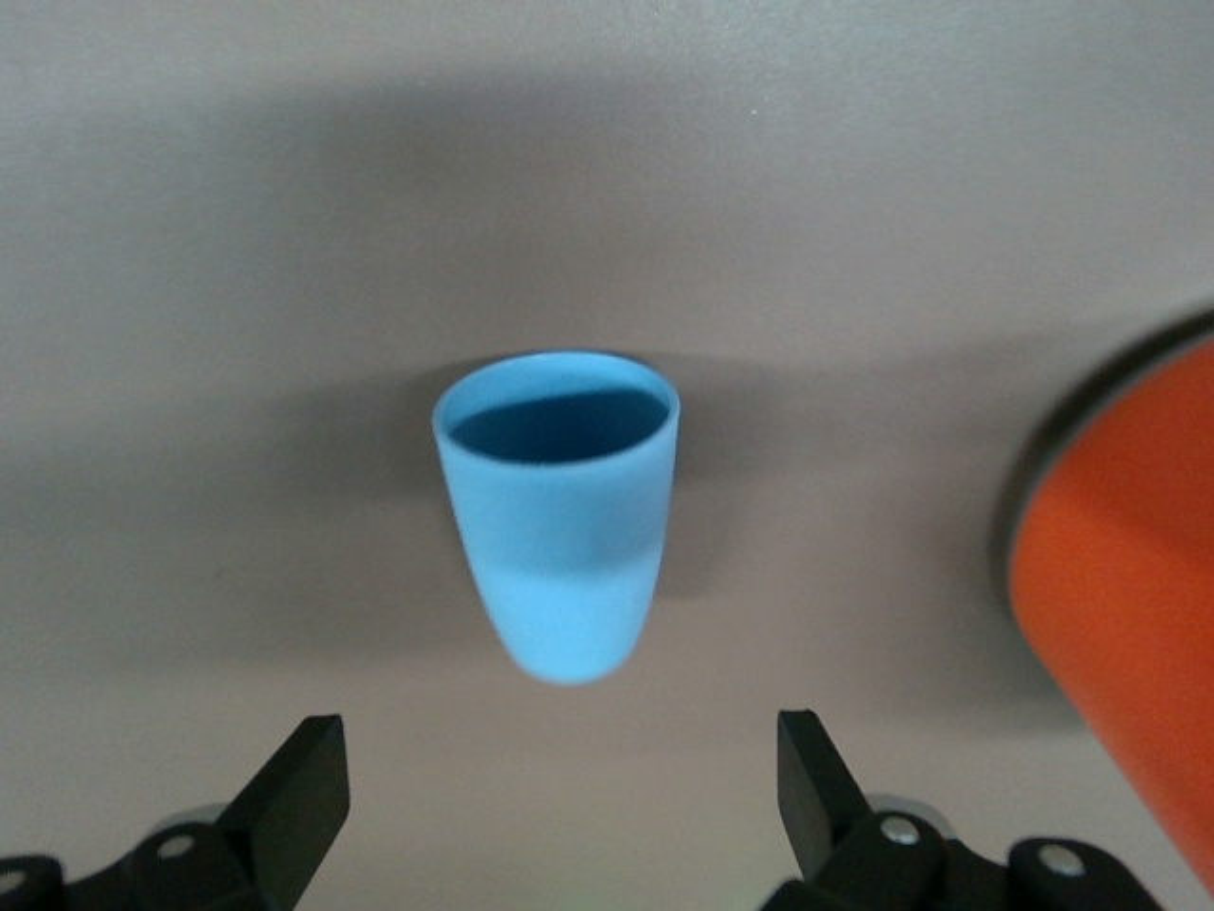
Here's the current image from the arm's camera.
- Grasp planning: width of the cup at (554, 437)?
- About 2.8in
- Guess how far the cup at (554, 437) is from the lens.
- About 11.0in
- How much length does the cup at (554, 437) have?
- About 4.7in
